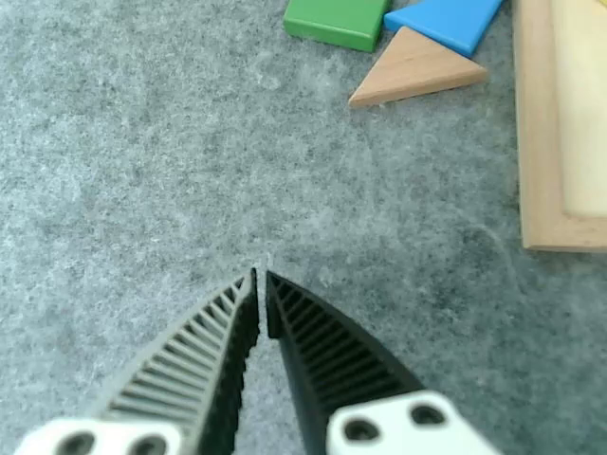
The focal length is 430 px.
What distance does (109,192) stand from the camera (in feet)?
0.335

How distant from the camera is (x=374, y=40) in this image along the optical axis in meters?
0.097

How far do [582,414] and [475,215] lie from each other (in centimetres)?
4.3

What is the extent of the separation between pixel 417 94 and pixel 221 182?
0.048 m

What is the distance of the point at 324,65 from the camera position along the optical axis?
0.327ft

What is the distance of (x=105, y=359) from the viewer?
0.310 feet

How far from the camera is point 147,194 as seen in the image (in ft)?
0.332

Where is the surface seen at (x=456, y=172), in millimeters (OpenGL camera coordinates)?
(35, 11, -93)

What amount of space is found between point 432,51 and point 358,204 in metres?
0.037

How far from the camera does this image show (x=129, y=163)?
103 millimetres

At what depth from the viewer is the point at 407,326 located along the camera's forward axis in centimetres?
8.8

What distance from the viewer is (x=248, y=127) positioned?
101mm

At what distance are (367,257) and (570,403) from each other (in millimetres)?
47

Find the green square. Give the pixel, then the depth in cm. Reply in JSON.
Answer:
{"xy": [337, 19], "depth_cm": 9.7}

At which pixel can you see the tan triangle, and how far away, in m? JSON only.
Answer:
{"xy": [417, 69], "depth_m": 0.095}

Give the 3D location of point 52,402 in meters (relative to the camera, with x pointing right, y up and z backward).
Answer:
(-0.053, -0.040, -0.096)
